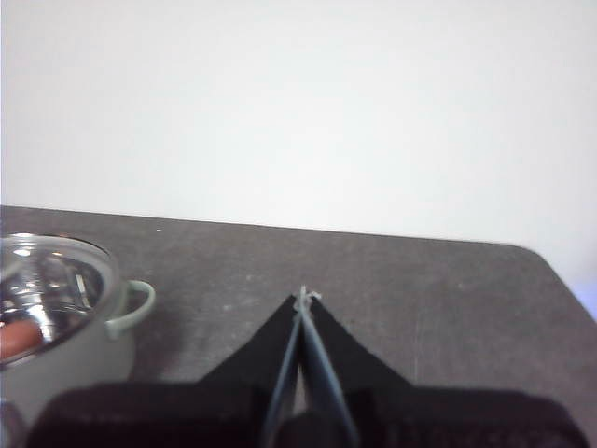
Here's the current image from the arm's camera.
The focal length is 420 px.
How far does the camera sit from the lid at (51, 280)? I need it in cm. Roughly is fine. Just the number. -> 49
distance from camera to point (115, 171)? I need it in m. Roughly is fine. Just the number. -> 0.83
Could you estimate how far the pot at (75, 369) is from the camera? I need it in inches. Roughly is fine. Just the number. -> 15
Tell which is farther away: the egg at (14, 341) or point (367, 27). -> point (367, 27)
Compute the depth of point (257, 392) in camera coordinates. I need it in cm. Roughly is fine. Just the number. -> 6
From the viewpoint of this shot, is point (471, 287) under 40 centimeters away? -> nope
